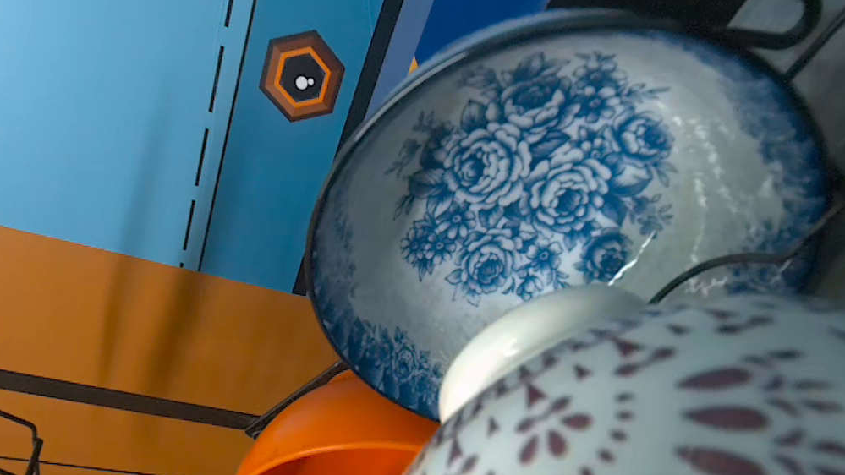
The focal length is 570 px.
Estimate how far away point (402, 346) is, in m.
0.176
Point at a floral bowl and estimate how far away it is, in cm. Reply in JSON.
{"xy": [596, 148], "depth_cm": 16.3}
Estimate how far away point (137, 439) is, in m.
0.466
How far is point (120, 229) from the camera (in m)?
0.357
